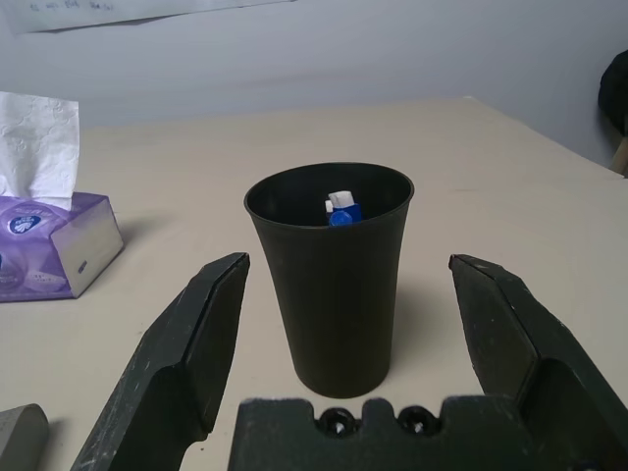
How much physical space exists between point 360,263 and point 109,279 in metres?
0.281

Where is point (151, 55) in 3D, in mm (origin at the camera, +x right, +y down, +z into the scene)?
(-545, -610, 1324)

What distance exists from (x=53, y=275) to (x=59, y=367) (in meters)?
0.092

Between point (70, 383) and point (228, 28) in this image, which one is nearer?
point (70, 383)

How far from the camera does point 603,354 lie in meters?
0.232

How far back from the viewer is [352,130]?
2.622 feet

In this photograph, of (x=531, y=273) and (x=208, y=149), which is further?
(x=208, y=149)

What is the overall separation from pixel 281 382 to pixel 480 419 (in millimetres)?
191

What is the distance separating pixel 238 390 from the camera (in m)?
0.232

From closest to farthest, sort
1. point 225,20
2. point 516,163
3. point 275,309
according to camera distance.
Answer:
1. point 275,309
2. point 516,163
3. point 225,20

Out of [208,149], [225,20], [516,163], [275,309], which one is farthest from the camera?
[225,20]

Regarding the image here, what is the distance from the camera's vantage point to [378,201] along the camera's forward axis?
0.717 feet

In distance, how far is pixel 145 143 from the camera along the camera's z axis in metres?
0.853

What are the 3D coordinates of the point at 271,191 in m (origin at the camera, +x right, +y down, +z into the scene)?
(-0.021, -0.023, 0.216)

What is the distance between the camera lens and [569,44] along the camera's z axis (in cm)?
131.0

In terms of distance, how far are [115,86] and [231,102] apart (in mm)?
417

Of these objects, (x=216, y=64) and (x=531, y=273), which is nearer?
(x=531, y=273)

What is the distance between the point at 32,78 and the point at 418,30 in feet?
4.465

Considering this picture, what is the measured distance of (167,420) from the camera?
7.7 centimetres

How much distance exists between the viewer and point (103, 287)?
1.134 feet

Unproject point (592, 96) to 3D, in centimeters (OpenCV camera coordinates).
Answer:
(103.1, -49.6, 140.4)

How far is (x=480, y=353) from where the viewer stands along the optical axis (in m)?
0.103

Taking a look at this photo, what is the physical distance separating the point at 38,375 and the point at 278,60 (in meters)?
1.275
